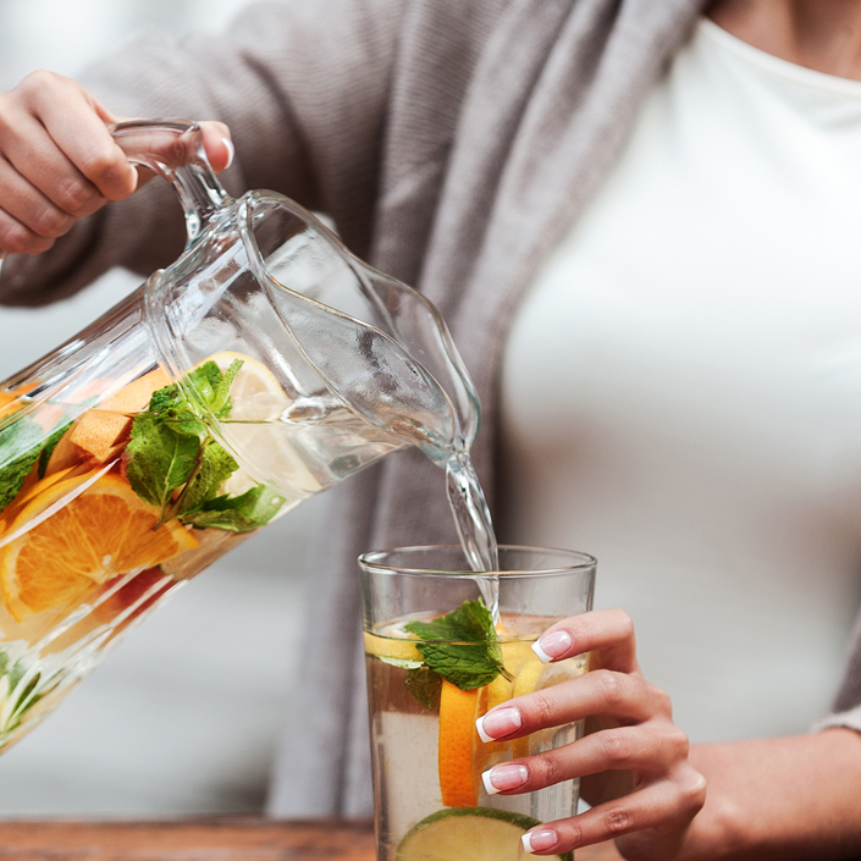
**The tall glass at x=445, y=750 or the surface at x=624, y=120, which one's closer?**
the tall glass at x=445, y=750

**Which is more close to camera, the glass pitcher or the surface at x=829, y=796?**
the glass pitcher

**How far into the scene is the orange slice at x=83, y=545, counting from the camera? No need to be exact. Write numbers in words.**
sixty-nine centimetres

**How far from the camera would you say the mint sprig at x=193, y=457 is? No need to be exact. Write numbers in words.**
sixty-eight centimetres

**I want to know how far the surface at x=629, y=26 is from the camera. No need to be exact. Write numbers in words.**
ninety-eight centimetres

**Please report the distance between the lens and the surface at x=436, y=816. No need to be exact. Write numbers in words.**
sixty-eight centimetres

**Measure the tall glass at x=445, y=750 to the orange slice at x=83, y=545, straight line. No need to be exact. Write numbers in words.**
fourteen centimetres

